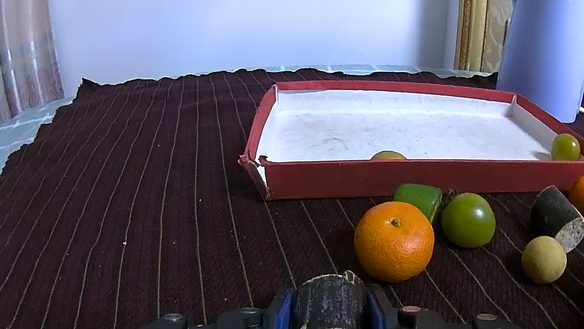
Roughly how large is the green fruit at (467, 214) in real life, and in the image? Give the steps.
Physical size: about 3.3 cm
Opposite edges: (466, 248), (469, 193)
Size in pixels = sqrt((469 - 466)^2 + (248 - 193)^2) = 55 px
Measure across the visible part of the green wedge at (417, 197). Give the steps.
Physical size: about 2.8 cm
Opposite edges: (397, 187), (439, 208)
Size in pixels = sqrt((439 - 397)^2 + (208 - 187)^2) = 47 px
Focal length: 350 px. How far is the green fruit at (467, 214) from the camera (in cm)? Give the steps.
Depth = focal length * physical size / size in pixels = 350 * 3.3 / 55 = 21.0 cm
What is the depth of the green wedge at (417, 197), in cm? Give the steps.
Depth = focal length * physical size / size in pixels = 350 * 2.8 / 47 = 20.9 cm
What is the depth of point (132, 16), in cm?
75.6
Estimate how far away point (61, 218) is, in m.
0.217
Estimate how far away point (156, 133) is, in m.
0.350
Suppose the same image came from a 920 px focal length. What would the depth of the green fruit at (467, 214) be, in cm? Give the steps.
Depth = focal length * physical size / size in pixels = 920 * 3.3 / 55 = 55.2 cm
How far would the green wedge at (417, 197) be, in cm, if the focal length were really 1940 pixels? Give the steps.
Depth = focal length * physical size / size in pixels = 1940 * 2.8 / 47 = 115.6 cm
